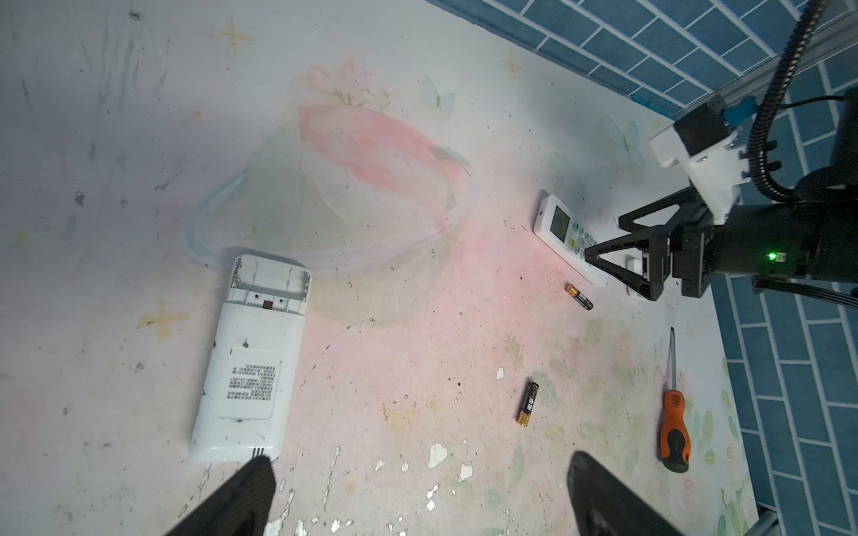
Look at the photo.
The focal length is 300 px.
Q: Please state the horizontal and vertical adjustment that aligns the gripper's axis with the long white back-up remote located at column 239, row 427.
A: 11.4 cm left, 7.3 cm down
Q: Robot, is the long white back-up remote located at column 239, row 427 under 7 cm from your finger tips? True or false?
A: False
